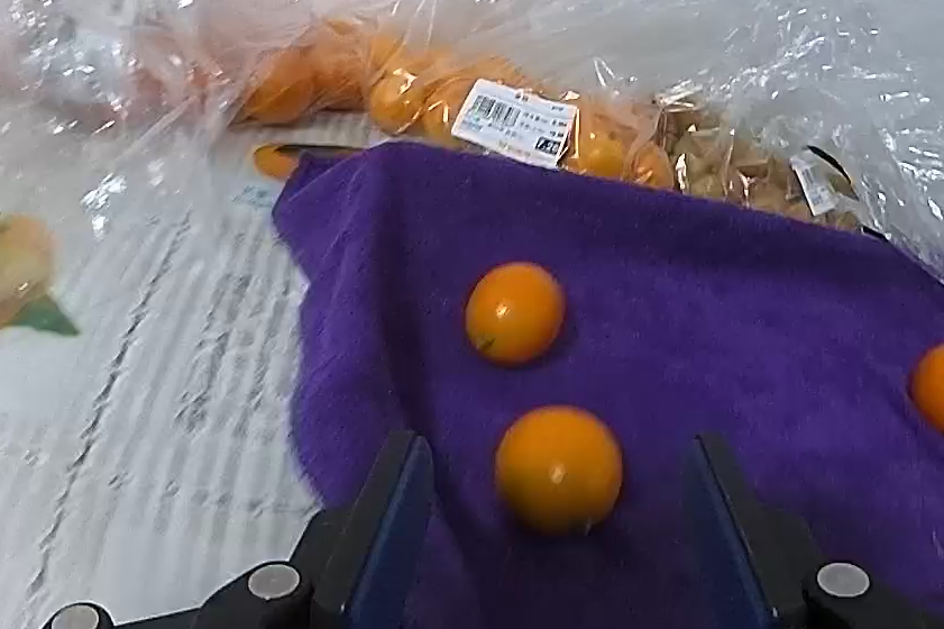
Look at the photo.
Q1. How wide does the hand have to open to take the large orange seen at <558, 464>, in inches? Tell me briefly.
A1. Approximately 1.3 inches.

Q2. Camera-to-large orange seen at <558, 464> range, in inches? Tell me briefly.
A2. Maybe 6.7 inches.

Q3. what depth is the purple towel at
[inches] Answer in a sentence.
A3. The camera is 11.5 inches from the purple towel.

